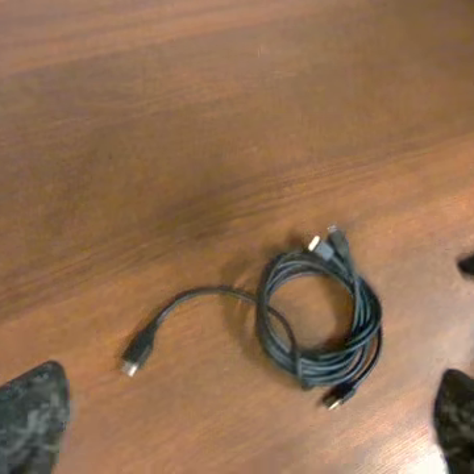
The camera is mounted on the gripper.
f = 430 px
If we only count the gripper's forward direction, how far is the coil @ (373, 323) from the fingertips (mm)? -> 276 mm more.
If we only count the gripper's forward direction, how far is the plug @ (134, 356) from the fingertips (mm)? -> 231 mm more.
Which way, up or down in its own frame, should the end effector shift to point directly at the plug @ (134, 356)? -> It's down in the gripper's frame.
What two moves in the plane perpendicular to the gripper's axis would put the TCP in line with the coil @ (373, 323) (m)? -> You'd move 0.113 m right and 0.193 m down.
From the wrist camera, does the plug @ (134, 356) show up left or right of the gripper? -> Looks like left.
